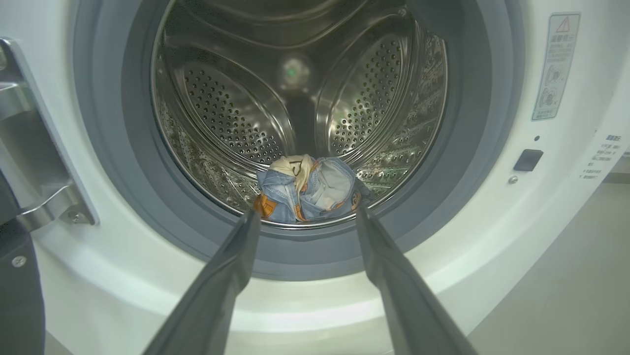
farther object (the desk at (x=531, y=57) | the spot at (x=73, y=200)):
desk not visible
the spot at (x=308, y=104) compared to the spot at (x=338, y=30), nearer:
spot at (x=338, y=30)
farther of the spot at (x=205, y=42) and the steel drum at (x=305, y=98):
steel drum at (x=305, y=98)
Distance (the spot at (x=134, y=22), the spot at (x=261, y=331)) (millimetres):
330
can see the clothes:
yep
